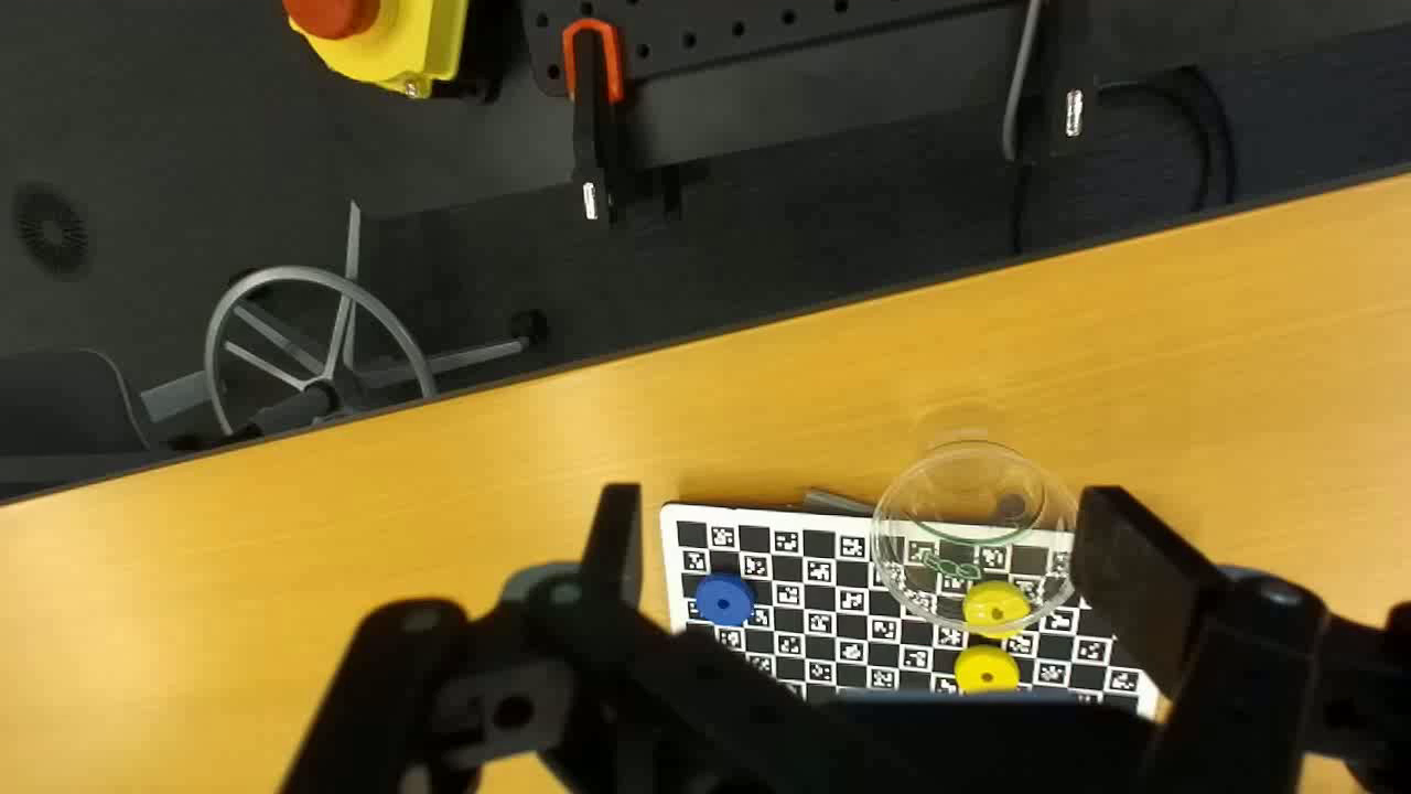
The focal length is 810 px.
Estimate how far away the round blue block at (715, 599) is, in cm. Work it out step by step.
True size ~ 3.9 cm
Endpoints: (695, 599), (754, 599)
Size in the image = 754 - 695 = 59 px
Depth = focal length * true size / size in the image = 810 * 3.9 / 59 = 53.5 cm
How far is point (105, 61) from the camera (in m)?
1.778
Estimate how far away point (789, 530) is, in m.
0.493
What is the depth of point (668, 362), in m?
0.497
